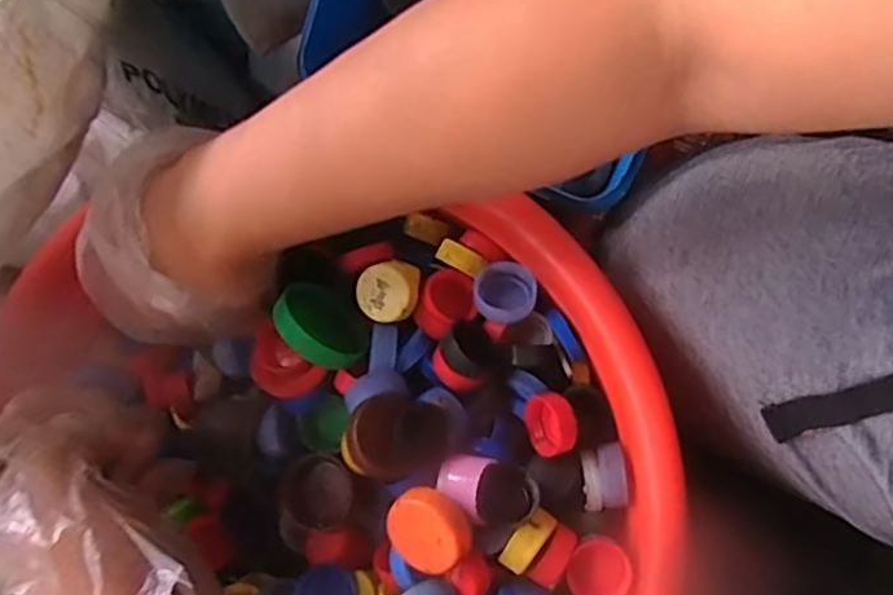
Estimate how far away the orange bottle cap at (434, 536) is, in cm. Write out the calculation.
Opposite edges: (397, 498), (459, 561)
Physical span ≈ 4.0 cm
Span in pixels = √((459 − 397)² + (561 − 498)²) = 88 px
Focal length ≈ 720 px
Depth = focal length × physical span / span in pixels = 720 × 4.0 / 88 = 32.7 cm
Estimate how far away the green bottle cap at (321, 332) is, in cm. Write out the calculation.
Opposite edges: (281, 292), (362, 360)
Physical span ≈ 5.3 cm
Span in pixels = √((362 − 281)² + (360 − 292)²) = 106 px
Depth = focal length × physical span / span in pixels = 720 × 5.3 / 106 = 36.0 cm
